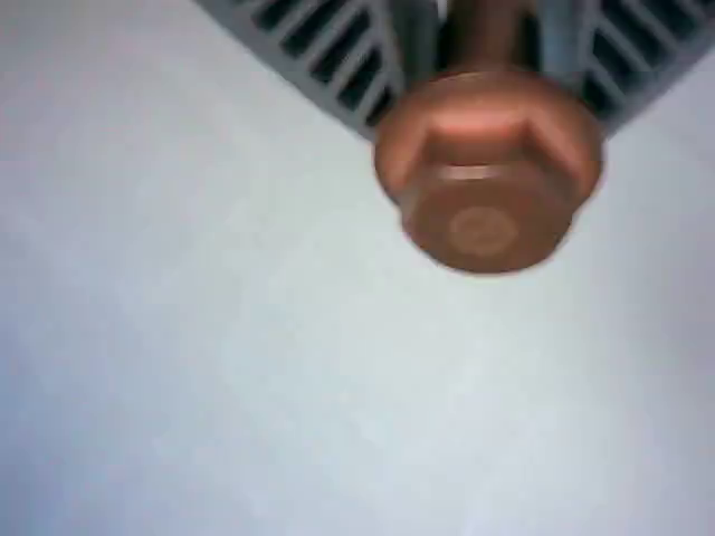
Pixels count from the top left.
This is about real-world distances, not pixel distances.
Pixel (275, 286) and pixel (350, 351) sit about 2.0 inches from each other.
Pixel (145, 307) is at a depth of 10.4 inches.
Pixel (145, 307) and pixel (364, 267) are 4.6 inches apart.
